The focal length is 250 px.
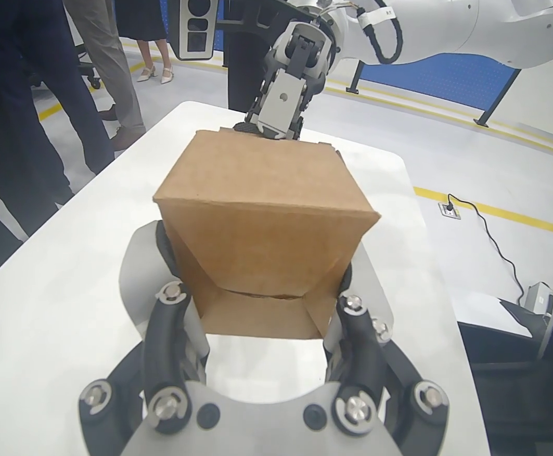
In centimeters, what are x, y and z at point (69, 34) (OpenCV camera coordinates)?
(-79.6, -75.4, 88.3)

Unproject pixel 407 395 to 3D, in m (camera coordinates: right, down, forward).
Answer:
(0.037, 0.048, 0.068)

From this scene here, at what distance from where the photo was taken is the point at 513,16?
0.281 metres

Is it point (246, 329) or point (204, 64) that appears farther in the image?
point (204, 64)

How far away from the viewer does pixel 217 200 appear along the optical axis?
0.082 metres

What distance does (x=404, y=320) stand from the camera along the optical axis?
33.3 cm

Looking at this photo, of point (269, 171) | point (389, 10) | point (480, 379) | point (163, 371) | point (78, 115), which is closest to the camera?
point (163, 371)

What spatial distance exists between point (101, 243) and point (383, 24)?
40.6 cm

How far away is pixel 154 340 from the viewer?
0.231 ft

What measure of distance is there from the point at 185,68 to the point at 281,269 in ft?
10.517

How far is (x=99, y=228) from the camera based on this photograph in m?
0.336

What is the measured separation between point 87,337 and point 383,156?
0.697m

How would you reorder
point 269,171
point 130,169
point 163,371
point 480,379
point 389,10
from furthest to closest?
point 480,379
point 130,169
point 389,10
point 269,171
point 163,371

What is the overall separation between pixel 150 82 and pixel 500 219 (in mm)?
3015

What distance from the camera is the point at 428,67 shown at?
259.8 cm

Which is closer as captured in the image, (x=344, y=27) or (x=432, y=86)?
(x=344, y=27)

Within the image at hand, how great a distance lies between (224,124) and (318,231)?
0.594 meters

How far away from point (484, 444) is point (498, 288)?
132.8 cm

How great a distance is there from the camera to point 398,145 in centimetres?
211.8

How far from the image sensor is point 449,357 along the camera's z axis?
306mm

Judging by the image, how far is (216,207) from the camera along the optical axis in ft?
0.271

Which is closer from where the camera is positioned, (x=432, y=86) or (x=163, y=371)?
(x=163, y=371)

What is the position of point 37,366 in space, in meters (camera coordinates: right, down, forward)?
(-0.232, 0.134, 0.209)
